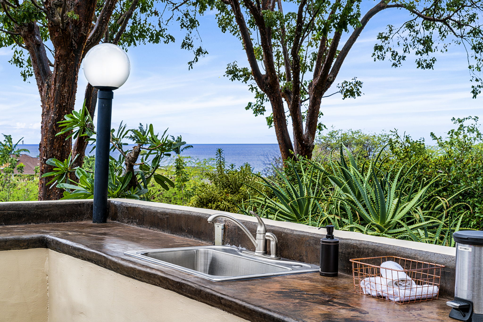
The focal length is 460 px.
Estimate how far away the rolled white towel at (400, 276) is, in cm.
182.5
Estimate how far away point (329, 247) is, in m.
2.18
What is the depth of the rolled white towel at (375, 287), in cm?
184.6
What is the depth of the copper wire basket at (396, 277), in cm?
184.7
